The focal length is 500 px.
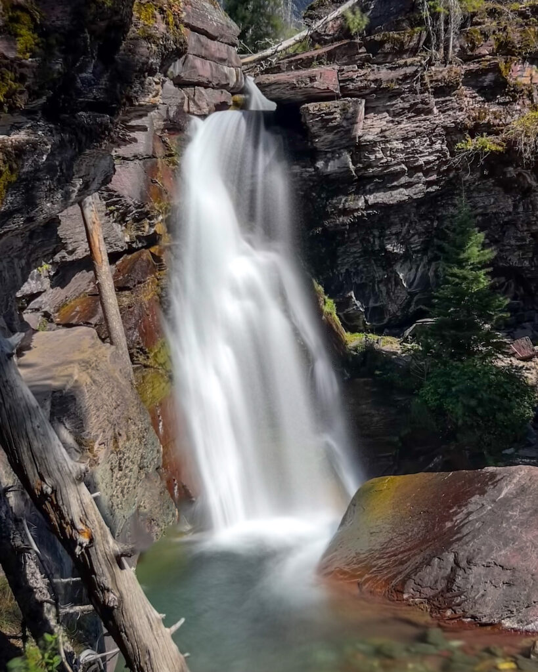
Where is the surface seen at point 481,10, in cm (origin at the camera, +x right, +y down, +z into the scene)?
(618, -948, 1464)

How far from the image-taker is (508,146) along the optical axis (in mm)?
14039

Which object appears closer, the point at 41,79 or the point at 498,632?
the point at 41,79

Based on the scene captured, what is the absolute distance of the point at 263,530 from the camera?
31.5 ft

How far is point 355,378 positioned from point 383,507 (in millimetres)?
6662

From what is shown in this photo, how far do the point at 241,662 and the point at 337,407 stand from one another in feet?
26.0

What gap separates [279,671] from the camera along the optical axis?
17.7ft

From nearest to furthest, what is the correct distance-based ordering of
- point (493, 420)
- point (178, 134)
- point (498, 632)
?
point (498, 632) < point (493, 420) < point (178, 134)

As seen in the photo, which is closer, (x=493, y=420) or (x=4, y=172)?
(x=4, y=172)

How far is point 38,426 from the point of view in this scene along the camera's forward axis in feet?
10.7

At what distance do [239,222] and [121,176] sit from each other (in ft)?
12.5

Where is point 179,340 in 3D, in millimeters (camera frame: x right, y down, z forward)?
(-1998, 109, 11156)

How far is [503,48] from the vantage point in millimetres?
14164

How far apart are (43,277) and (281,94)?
869cm

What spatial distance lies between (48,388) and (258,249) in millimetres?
8145

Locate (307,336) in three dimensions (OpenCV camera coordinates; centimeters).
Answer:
(101, 1, 1330)

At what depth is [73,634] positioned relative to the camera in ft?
15.3

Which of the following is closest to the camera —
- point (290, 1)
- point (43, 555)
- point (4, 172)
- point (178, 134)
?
point (4, 172)

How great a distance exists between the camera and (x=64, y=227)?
972 centimetres

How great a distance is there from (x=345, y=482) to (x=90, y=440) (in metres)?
6.45

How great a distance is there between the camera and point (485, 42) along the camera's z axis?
46.6 ft

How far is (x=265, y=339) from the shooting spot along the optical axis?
1216 cm
